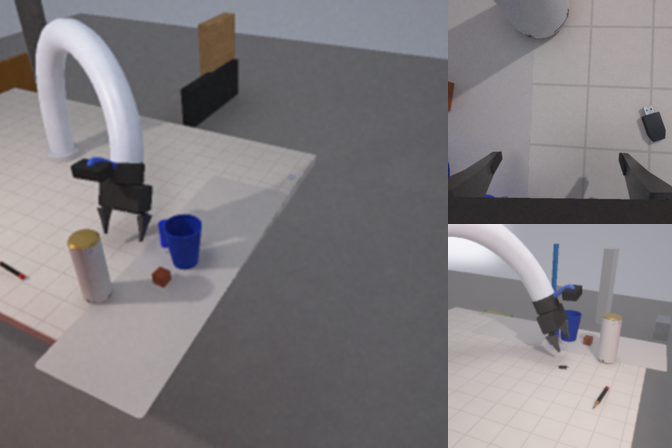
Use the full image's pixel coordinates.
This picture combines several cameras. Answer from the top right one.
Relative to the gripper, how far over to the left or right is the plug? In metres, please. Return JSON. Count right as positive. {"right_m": 0.072}
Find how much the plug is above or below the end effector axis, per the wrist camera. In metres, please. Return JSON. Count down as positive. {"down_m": -0.010}
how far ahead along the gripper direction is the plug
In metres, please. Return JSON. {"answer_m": 0.030}
